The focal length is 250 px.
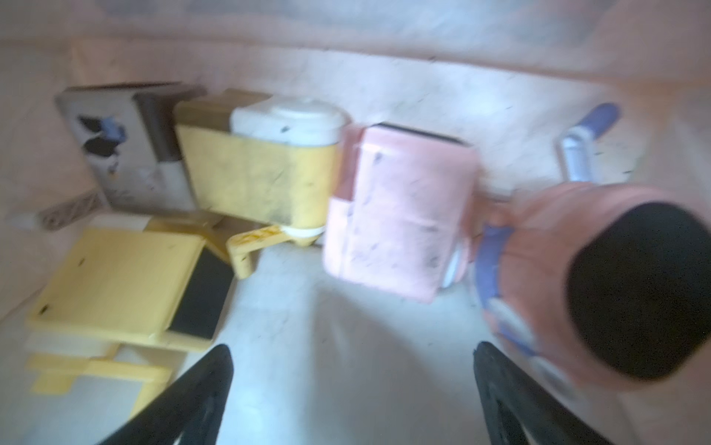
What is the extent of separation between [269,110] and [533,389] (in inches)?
5.67

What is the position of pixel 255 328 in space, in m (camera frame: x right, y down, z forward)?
(-0.059, 0.062, 0.152)

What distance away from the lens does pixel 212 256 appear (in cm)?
14.2

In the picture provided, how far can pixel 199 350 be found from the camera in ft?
0.447

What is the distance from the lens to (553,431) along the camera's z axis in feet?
0.198

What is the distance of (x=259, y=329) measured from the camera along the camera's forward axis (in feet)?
0.497

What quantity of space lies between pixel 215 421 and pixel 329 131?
4.64 inches

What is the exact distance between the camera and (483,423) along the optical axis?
4.95 inches

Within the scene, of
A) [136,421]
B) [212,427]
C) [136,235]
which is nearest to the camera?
[136,421]

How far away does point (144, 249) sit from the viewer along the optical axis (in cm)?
13.6

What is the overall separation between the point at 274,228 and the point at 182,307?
0.060 meters

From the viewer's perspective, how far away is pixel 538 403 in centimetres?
6.6

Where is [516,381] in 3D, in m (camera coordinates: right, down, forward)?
(0.049, 0.045, 0.074)

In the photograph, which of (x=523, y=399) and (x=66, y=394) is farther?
(x=66, y=394)

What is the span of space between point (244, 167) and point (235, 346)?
9.7 cm

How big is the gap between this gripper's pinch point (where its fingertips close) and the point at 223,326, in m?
0.097

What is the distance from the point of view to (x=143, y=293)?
0.124 m

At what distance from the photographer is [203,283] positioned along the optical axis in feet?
0.448

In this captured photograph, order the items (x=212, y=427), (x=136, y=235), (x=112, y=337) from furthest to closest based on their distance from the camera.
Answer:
(x=136, y=235) → (x=112, y=337) → (x=212, y=427)

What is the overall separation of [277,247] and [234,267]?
0.031 m

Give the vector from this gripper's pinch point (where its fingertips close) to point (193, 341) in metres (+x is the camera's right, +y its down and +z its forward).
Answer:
(-0.084, 0.009, 0.036)

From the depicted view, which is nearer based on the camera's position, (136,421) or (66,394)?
(136,421)

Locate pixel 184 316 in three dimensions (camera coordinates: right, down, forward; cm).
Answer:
(-8.4, 4.6, 12.5)

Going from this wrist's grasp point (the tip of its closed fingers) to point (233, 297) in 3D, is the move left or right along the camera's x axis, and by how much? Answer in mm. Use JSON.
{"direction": "left", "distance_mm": 76}

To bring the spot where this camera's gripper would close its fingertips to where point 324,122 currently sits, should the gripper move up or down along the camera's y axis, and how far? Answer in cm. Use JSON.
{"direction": "up", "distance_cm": 9.5}

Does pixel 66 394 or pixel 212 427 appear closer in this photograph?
pixel 212 427

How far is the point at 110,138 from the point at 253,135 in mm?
80
